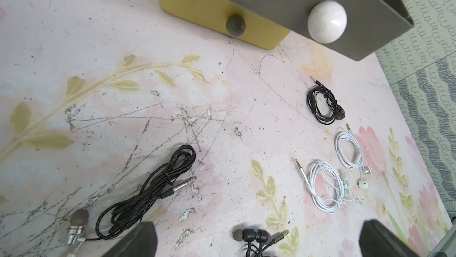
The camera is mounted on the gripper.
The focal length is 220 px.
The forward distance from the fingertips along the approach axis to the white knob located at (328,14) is 0.109 m.
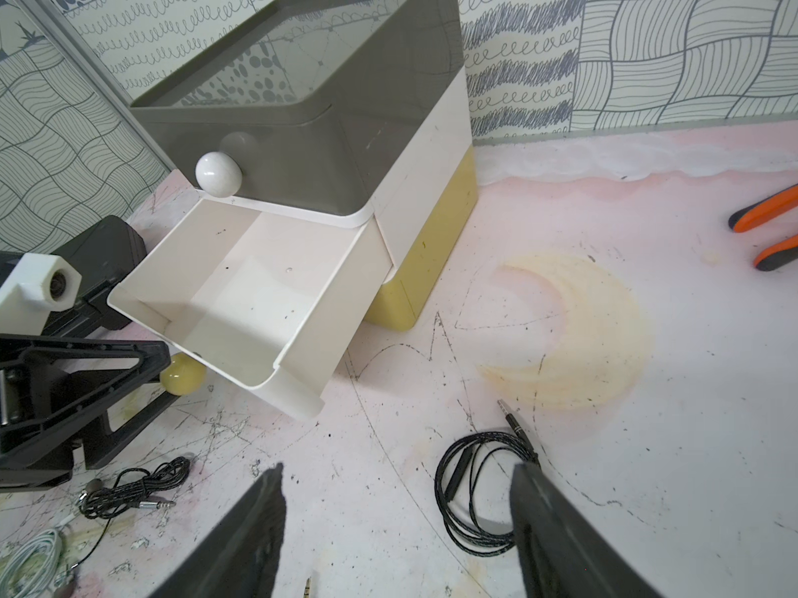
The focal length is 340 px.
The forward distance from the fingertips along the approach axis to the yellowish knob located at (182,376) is 0.121 m.
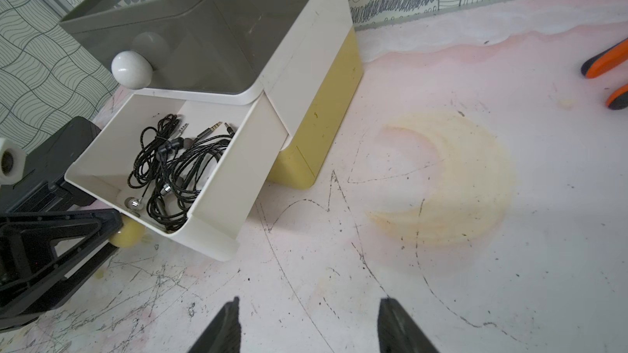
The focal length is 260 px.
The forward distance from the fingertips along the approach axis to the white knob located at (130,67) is 0.154 m.
